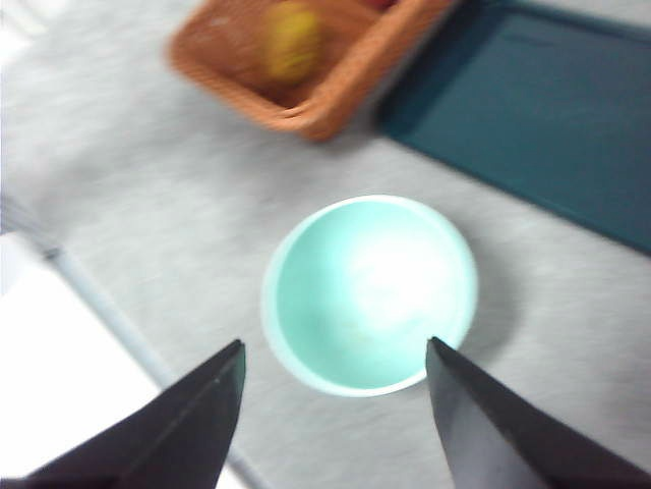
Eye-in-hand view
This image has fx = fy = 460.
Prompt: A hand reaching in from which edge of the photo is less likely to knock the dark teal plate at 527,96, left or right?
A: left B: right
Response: A: left

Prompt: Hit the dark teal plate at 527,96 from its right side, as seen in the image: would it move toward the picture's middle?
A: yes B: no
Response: A: yes

